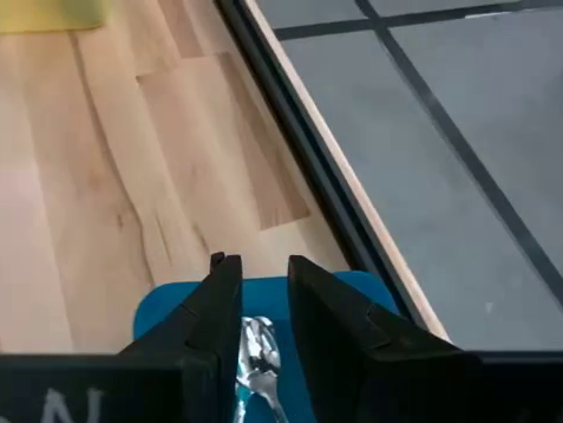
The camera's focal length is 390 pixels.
I need to know whether the silver spoon at (x=257, y=372) is less than 8 inches from the hand's fingertips. (Y/N)

Y

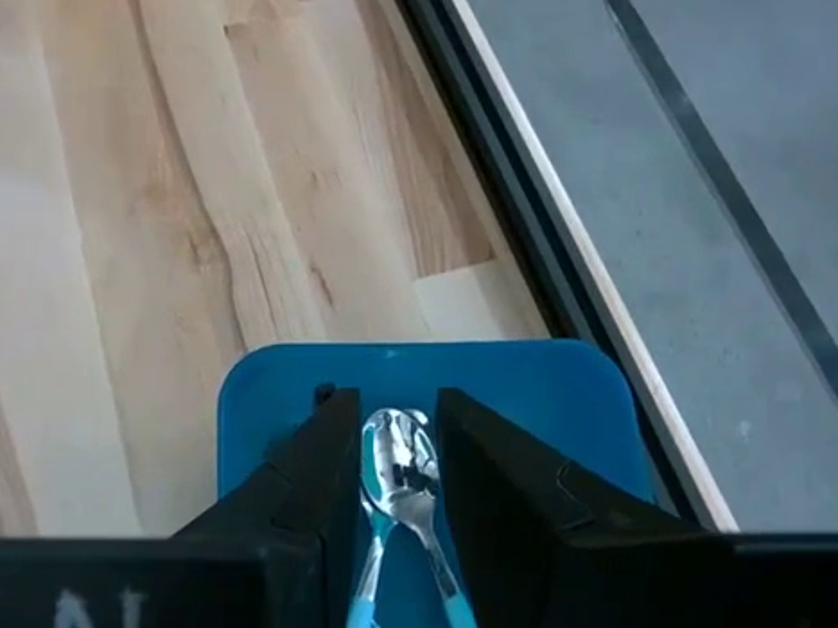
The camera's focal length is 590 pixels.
I need to know whether the silver spoon at (x=401, y=476) is less than 8 inches from the hand's fingertips. (Y/N)

Y

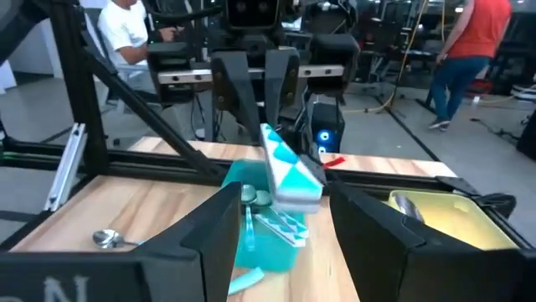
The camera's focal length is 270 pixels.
I need to know whether the teal bin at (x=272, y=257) is less than 6 inches from the hand's fingertips. (Y/N)

N

